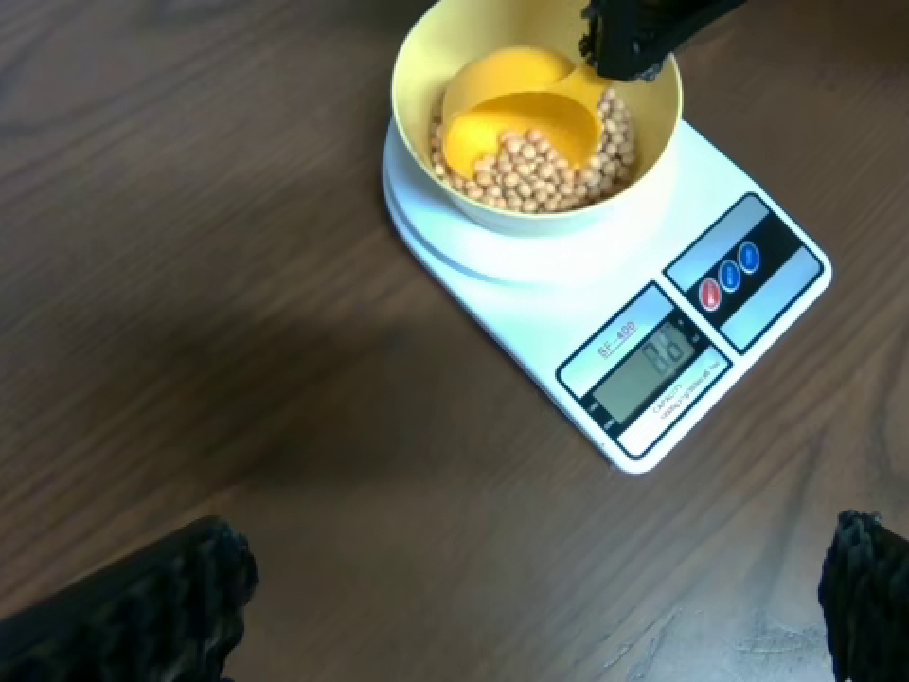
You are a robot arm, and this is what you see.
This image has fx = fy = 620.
Seen from the camera, the yellow scoop at pixel (519, 91) lies at a depth of 9.0 inches.
Checking the display at pixel (661, 357) against the bowl at pixel (464, 29), the one nearer my gripper is the display.
Seen from the wrist camera, the yellow scoop at pixel (519, 91) sits off the gripper axis vertically, at 2.2 inches up.
The lateral offset of the yellow scoop at pixel (519, 91) from the gripper fingertips is 0.3 inches to the left.
